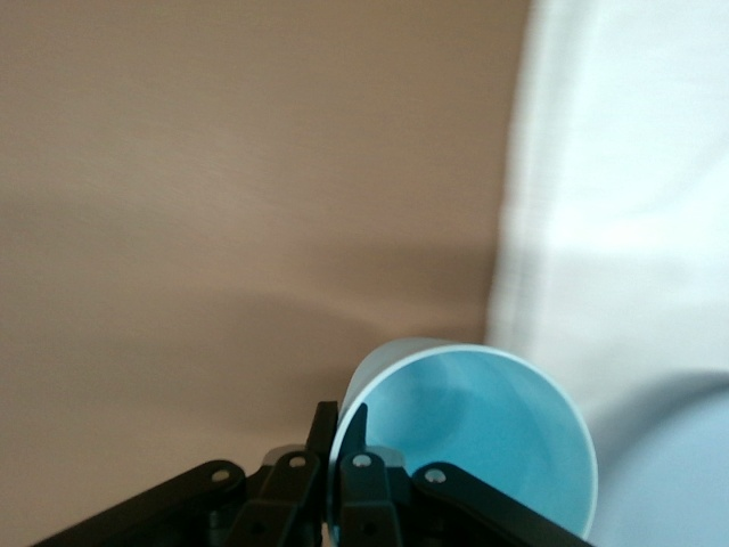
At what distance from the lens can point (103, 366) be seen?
9.05 inches

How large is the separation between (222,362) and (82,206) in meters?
0.11

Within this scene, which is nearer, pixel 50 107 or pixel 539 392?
pixel 539 392

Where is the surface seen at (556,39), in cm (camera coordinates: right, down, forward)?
(9.5, -12.1, 22.1)

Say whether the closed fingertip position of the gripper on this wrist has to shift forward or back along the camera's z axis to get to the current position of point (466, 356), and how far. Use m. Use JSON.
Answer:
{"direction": "forward", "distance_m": 0.043}

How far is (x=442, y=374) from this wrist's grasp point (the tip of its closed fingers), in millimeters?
71

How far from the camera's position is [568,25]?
220 millimetres

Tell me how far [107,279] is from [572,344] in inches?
9.72

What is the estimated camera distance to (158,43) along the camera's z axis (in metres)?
0.21

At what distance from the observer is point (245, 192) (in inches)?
8.79

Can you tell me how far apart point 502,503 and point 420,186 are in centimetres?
16.0

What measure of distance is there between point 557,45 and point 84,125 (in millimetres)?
240

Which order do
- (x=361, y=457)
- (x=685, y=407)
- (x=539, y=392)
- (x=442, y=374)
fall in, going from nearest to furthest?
1. (x=361, y=457)
2. (x=539, y=392)
3. (x=442, y=374)
4. (x=685, y=407)

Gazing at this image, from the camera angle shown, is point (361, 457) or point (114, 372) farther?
point (114, 372)

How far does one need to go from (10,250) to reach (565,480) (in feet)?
0.90

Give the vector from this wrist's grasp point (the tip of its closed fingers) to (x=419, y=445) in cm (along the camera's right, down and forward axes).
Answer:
(3.5, 1.9, 5.0)

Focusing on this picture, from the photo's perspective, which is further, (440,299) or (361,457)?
(440,299)

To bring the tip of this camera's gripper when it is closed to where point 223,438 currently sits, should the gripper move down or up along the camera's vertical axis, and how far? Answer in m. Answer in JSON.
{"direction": "down", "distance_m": 0.023}

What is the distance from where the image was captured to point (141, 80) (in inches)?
8.50

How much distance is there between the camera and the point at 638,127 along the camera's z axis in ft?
0.74

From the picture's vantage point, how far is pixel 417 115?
22.2 centimetres

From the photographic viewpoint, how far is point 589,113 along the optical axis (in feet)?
0.74

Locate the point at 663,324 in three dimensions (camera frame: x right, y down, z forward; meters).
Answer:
(0.160, 0.025, 0.238)

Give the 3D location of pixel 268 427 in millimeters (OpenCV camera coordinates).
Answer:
(-54, 80, 236)

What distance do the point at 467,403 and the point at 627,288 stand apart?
0.358 ft

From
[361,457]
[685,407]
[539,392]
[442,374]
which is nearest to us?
[361,457]

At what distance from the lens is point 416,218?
22.8 cm
